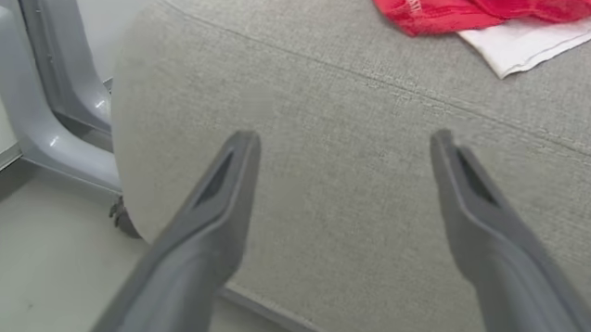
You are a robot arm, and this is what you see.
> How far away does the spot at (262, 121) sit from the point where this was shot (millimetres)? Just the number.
287
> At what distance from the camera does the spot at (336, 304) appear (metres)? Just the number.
0.344
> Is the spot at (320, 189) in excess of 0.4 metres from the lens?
No.
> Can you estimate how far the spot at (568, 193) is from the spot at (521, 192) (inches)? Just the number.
0.9
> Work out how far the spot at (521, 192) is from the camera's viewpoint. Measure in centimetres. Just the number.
22.9
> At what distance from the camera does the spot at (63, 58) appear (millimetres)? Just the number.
581
